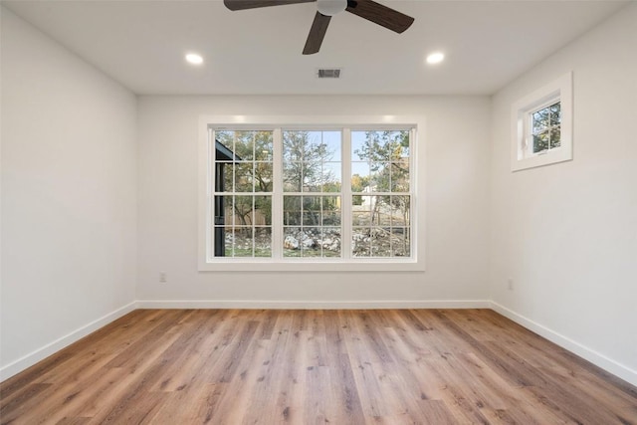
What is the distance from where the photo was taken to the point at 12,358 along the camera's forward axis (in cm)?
210

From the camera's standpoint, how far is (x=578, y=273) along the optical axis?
2445 millimetres

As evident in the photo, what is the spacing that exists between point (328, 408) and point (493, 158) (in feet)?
11.1

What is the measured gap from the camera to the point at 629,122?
2.08 m

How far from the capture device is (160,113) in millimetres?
3602

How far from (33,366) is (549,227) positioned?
14.8 ft

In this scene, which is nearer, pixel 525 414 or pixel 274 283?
pixel 525 414

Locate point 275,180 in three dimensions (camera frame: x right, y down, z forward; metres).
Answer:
(-0.56, -0.41, 3.72)

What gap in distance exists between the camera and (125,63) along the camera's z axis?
2.84m

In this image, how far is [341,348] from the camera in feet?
8.31

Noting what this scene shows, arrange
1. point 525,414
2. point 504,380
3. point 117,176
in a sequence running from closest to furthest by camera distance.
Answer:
point 525,414 → point 504,380 → point 117,176

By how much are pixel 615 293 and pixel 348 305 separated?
93.9 inches

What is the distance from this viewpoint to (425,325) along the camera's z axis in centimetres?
306

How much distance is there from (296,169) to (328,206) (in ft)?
2.11

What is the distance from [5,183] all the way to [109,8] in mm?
1458

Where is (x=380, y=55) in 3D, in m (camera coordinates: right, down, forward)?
(0.58, -1.46, 2.69)

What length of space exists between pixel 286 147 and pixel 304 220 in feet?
3.19

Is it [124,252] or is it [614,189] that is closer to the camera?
[614,189]

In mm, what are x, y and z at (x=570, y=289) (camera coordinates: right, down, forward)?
(2189, 665, 2518)

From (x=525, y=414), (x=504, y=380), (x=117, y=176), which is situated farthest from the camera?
(x=117, y=176)

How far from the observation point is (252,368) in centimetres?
221

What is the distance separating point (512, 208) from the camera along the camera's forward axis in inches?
128
